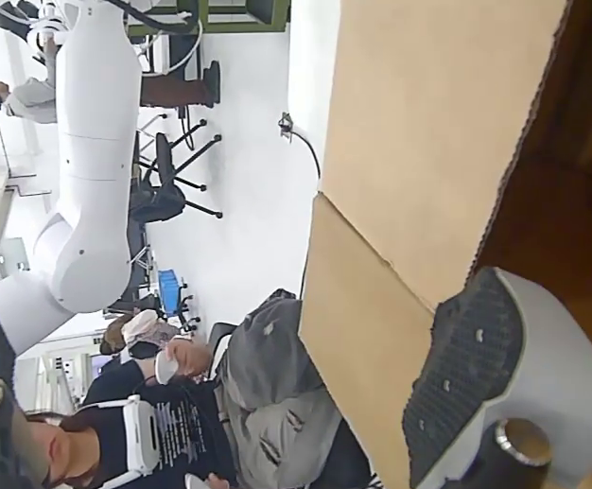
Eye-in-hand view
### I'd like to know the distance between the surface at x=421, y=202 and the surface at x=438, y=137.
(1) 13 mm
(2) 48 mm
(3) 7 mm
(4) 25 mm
4

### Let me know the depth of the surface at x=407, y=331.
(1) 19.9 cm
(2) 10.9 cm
1

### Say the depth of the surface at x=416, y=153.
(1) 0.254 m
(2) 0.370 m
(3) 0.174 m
3

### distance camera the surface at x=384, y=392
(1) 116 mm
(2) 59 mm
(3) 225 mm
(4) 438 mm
3

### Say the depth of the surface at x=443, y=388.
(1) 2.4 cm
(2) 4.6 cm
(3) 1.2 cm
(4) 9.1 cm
4

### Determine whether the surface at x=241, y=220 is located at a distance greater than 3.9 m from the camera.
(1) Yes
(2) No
2

